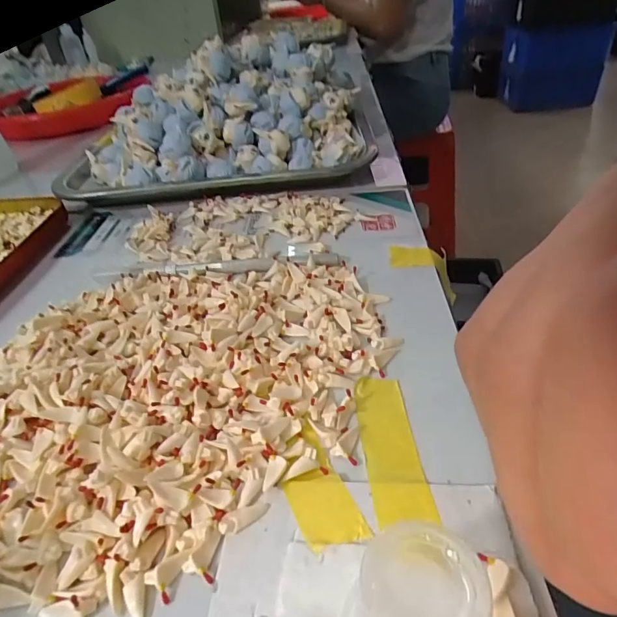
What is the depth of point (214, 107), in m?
0.380
